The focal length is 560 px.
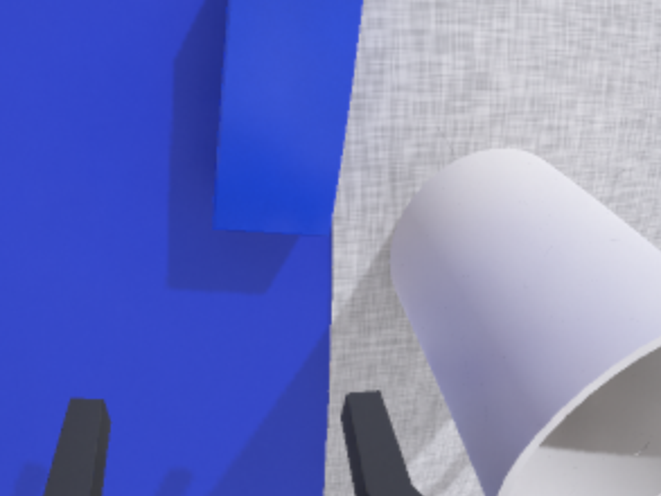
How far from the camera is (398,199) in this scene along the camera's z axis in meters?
0.190

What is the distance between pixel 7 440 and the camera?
0.221m

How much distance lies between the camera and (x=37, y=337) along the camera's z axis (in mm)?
195

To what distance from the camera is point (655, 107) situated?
0.625 ft

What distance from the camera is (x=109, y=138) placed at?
0.163 meters

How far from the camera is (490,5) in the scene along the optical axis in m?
0.162

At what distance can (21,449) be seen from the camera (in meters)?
0.224
